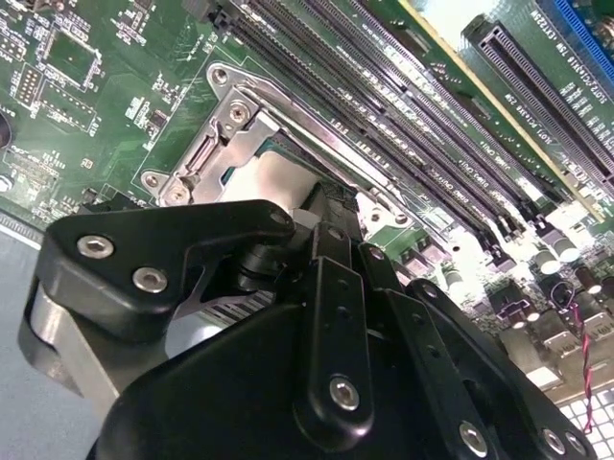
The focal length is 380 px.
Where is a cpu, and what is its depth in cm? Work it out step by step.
Location: (277, 177)
Opposite edges: (236, 169), (300, 204)
Span in the image = √((300 - 236)² + (204 - 169)²) = 73 px
True span ≈ 3.0 cm
Depth = focal length × true span / span in the image = 380 × 3.0 / 73 = 15.6 cm
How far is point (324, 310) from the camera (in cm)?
8.0
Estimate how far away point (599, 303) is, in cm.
17.9
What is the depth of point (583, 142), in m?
0.135
